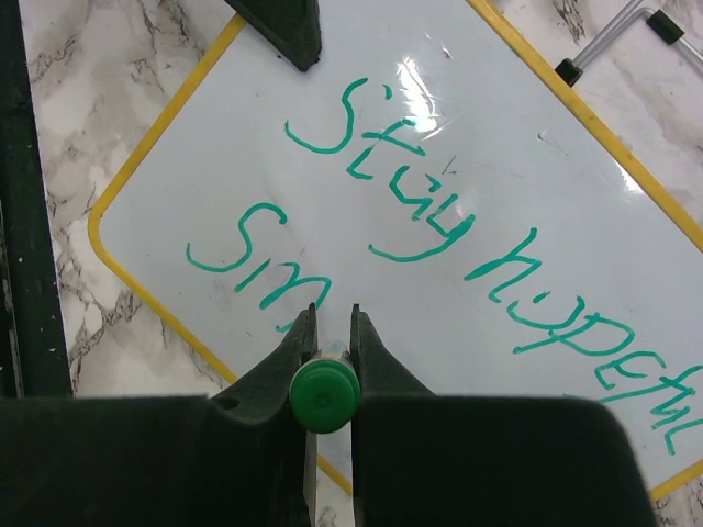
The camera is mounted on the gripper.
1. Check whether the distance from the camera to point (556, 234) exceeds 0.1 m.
yes
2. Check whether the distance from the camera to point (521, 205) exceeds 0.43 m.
no
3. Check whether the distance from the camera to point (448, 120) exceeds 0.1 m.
yes
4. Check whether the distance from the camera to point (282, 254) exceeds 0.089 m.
yes
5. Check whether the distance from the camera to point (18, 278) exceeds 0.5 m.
no
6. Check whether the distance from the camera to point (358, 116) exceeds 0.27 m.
no
